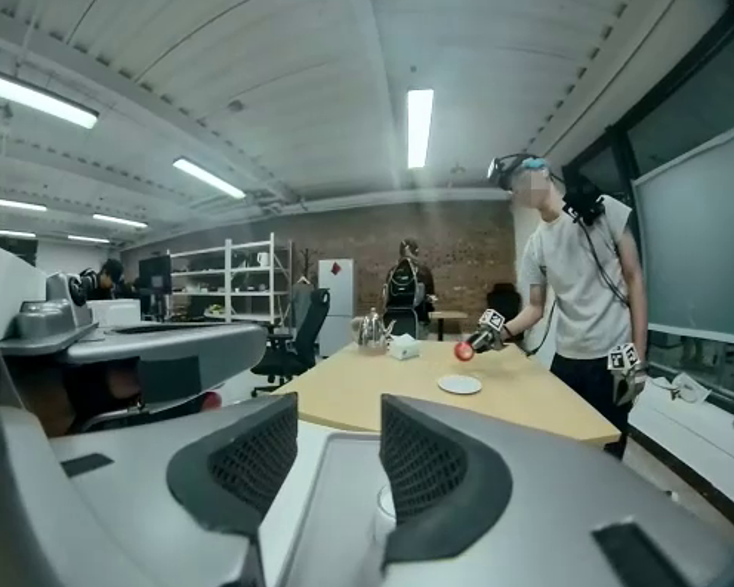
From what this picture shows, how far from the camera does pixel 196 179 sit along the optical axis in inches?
105.48

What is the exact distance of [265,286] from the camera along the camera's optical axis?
382.0 cm

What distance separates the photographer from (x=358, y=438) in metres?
0.428

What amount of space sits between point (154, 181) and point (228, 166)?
4.735 ft

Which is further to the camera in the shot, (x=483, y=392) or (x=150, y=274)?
(x=150, y=274)

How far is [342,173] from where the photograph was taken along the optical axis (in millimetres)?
3156

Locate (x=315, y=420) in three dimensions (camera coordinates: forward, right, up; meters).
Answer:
(0.530, -0.126, -0.334)

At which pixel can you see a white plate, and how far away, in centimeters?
[460,386], 71.8 centimeters

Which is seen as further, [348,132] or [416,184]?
[416,184]

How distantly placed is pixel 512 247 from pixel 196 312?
17.463 ft

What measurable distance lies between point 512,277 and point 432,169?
2.054m

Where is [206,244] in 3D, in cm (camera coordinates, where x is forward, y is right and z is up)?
(426.6, -364.0, 111.5)

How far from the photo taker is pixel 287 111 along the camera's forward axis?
173.7 centimetres

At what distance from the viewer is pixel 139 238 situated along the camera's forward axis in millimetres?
4558

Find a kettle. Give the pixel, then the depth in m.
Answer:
(372, 328), 1.149 m

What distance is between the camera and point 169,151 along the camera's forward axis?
184.4cm

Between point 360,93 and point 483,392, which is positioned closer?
point 483,392

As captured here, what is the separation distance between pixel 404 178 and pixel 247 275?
329.7 cm

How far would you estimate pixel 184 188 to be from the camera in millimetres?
2845
